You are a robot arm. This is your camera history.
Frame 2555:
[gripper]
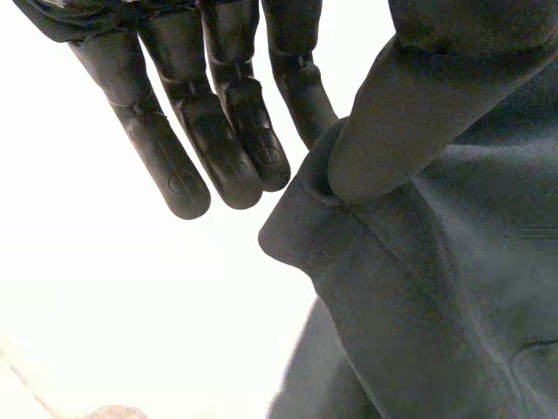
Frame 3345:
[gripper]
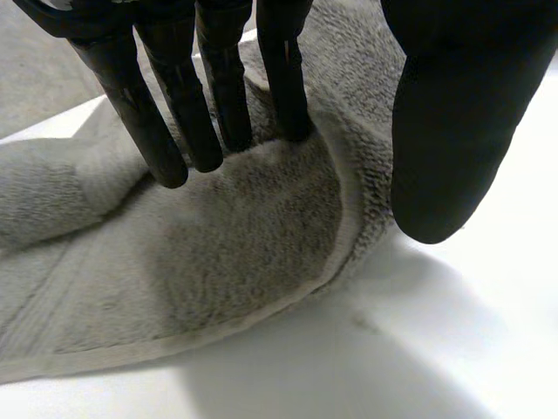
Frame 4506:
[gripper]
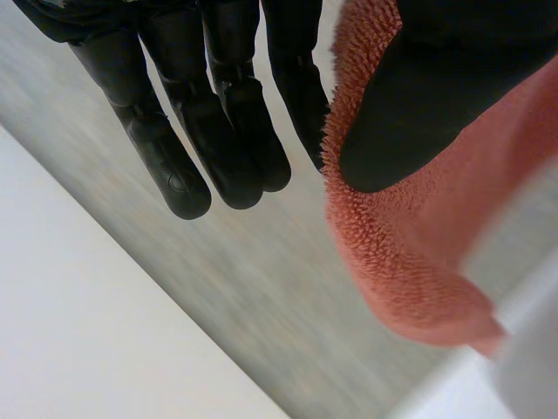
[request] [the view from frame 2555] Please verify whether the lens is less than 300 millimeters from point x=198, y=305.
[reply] No.
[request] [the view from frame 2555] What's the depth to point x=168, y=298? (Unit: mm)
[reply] ~721 millimeters.
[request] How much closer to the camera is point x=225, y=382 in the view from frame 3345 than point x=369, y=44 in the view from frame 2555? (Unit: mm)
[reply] 584 millimeters.
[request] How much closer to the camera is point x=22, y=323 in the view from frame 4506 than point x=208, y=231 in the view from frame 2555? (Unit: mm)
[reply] 315 millimeters.
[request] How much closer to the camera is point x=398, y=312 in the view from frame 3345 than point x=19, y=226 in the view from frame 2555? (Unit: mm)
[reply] 399 millimeters.
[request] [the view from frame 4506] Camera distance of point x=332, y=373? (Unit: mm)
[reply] ~553 millimeters.
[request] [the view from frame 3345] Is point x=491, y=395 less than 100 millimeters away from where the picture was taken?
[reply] No.
